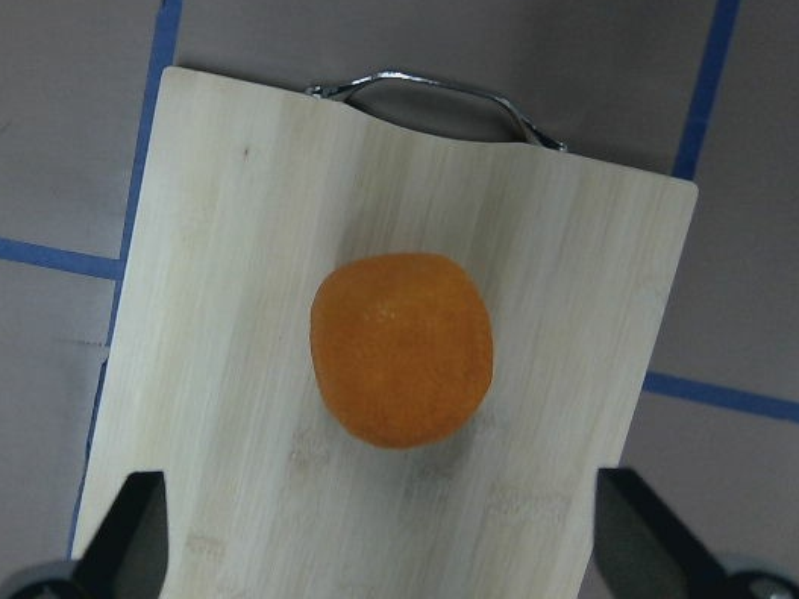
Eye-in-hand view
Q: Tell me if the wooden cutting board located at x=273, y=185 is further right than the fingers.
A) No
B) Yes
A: A
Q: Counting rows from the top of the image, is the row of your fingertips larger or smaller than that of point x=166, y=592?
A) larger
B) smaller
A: B
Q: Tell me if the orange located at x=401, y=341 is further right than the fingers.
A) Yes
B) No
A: A
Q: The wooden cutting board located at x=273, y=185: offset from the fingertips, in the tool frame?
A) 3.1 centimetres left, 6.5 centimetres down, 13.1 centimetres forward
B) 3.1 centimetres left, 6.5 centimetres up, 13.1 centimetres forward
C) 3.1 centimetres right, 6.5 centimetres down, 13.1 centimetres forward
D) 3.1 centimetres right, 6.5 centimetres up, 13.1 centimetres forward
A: B
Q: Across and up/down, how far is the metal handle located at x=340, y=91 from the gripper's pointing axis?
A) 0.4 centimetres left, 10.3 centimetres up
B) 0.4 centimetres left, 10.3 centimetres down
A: A
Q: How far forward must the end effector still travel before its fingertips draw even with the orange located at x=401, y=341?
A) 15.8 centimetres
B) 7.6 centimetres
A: B
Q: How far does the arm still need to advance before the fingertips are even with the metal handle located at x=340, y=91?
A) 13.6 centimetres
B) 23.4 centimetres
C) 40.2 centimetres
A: A
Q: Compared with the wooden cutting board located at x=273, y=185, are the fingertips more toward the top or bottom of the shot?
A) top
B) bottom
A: B
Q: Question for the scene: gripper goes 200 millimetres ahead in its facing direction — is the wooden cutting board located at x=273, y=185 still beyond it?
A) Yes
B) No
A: B
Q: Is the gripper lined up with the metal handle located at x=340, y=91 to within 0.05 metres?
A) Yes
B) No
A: B
